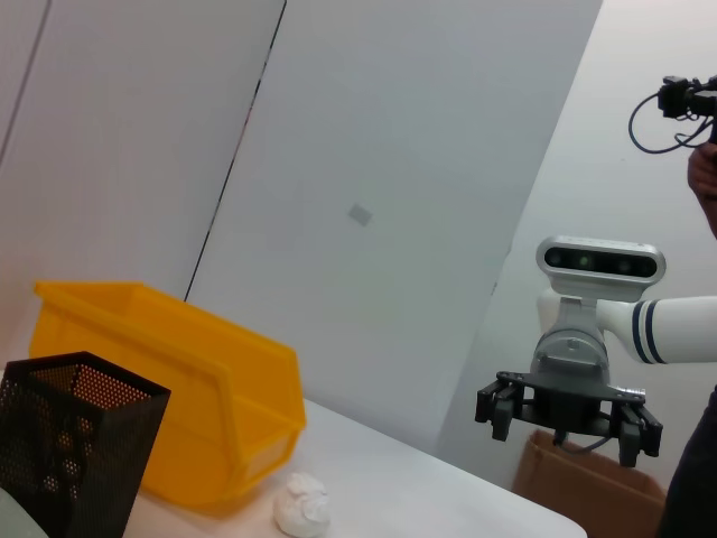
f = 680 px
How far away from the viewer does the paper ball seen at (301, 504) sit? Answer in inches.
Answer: Roughly 21.4 in.
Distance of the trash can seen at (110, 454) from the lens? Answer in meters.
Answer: Estimated at 0.396 m.
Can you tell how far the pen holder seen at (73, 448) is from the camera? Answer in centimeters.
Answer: Somewhere near 38.0 cm.
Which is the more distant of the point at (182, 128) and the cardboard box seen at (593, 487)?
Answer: Farther: the cardboard box seen at (593, 487)
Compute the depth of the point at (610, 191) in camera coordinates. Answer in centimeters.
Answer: 232.6 cm.
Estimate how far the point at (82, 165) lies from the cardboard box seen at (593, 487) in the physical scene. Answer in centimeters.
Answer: 207.5 cm or so.
